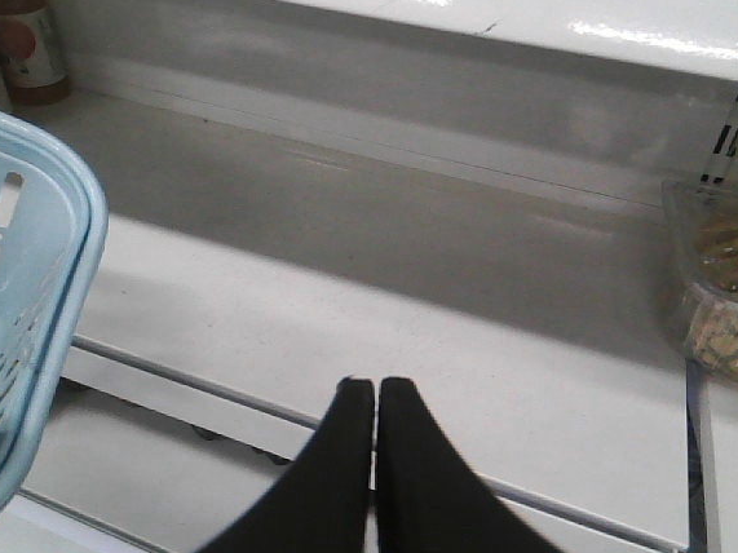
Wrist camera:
Let me know the depth of point (525,306).
Answer: 0.520 metres
I need the actual distance from point (481,70) to point (525,306), not the on-screen one.
Answer: 0.234 metres
Which is closer to the camera if you compare point (481,70) and point (531,403)?
Answer: point (531,403)
